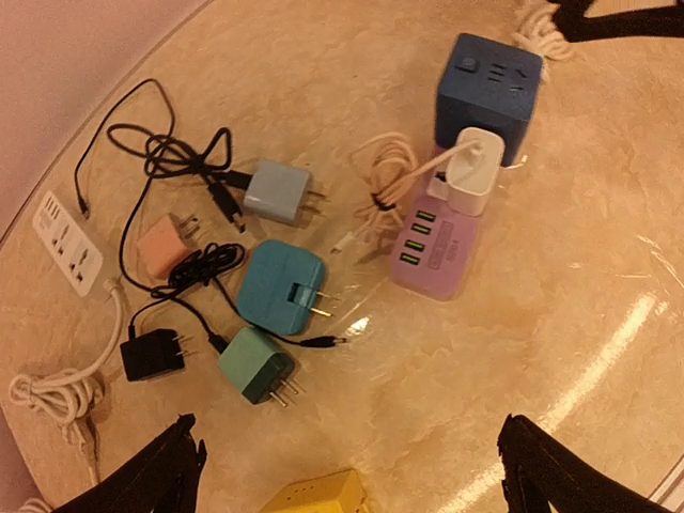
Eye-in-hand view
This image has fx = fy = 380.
**Are my finger tips less than 26 centimetres off from the blue travel adapter at (285, 275)? Answer yes or no.**
yes

